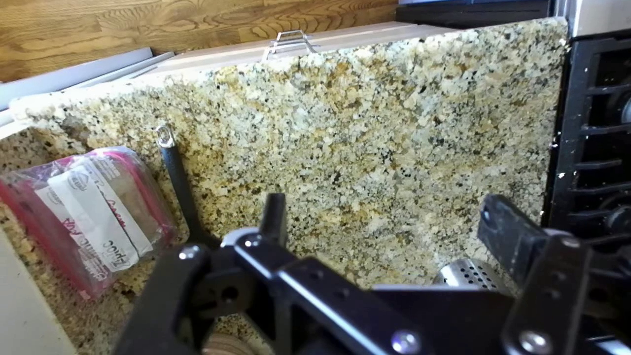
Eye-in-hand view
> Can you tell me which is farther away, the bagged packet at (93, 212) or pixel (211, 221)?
pixel (211, 221)
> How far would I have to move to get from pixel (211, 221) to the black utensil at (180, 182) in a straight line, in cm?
9
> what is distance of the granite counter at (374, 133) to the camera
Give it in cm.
54
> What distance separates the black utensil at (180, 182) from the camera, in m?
0.53
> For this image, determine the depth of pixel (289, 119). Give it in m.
0.52
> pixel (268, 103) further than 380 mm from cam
Yep.
